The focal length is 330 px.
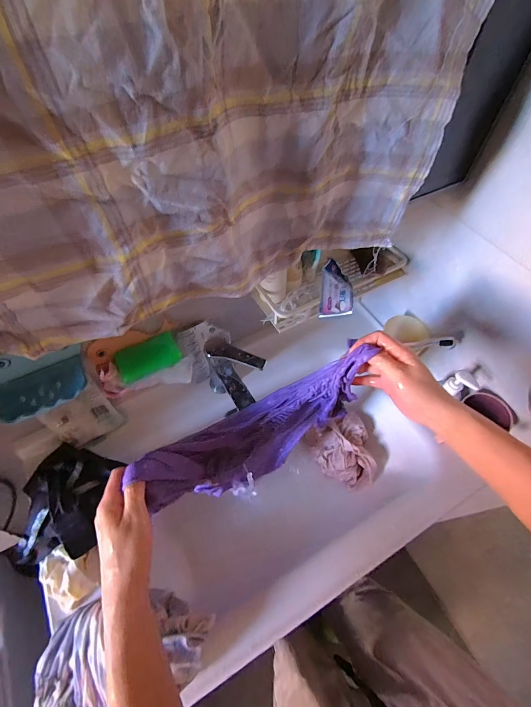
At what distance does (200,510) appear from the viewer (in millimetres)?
674

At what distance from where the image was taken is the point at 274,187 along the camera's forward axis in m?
0.310

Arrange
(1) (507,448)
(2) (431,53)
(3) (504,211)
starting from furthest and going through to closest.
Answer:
(3) (504,211) → (1) (507,448) → (2) (431,53)

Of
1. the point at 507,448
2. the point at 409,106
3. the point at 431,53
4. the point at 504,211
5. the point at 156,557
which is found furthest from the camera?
the point at 156,557

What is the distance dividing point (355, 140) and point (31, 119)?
0.861 feet

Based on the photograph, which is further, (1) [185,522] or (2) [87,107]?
(1) [185,522]

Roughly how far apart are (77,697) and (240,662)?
0.215m

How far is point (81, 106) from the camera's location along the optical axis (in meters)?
0.185

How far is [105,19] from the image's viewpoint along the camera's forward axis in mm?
166

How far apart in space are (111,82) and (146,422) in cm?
61.7

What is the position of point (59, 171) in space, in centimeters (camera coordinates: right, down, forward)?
(-12.6, -11.1, 20.2)

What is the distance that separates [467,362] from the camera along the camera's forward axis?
2.017ft

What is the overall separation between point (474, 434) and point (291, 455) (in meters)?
0.443

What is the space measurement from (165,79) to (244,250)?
159 millimetres

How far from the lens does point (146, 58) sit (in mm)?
184

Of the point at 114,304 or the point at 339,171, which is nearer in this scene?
the point at 114,304

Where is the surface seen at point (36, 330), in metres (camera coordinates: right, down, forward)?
(-0.200, -0.020, 0.289)

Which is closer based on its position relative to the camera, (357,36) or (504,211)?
(357,36)

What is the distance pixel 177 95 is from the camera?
0.204 m

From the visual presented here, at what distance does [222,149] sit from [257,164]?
0.046 m

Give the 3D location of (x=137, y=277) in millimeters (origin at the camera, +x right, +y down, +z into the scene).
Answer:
(-107, -64, 279)

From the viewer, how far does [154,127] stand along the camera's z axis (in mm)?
210

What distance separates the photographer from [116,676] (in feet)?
0.960
